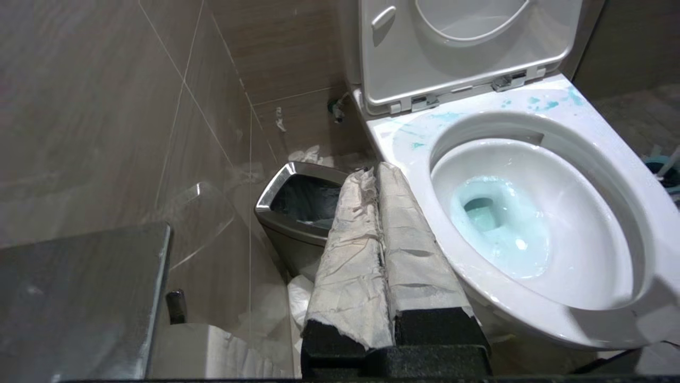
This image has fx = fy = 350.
How much more remote from the camera is the spot at pixel (615, 47) than the spot at pixel (439, 110)? In cm, please. Number only.
Answer:
29.1
How much more remote from the camera is the spot at pixel (291, 181) than the spot at pixel (195, 365)? In cm, please. Number only.
Answer:
57.4
How much more remote from the camera is the spot at pixel (494, 202) than the spot at pixel (649, 230)? In cm, please. Number only.
Answer:
26.5
